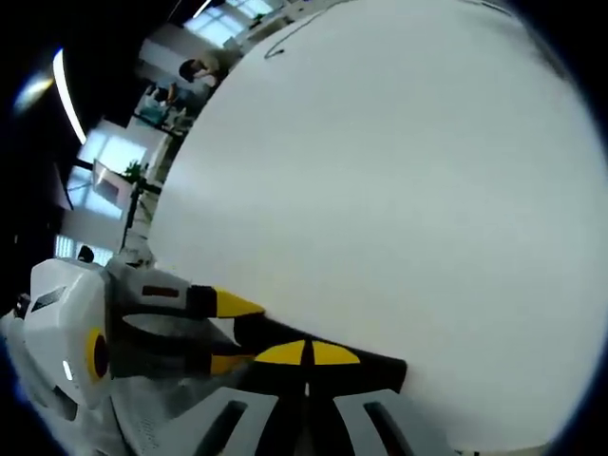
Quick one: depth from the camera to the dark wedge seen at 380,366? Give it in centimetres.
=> 9.7
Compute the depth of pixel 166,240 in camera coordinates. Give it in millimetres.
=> 413
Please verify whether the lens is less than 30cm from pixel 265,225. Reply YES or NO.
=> YES
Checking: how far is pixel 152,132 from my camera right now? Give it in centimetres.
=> 175.5
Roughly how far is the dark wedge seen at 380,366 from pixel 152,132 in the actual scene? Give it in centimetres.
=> 306.4
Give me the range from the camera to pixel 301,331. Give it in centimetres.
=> 14.6
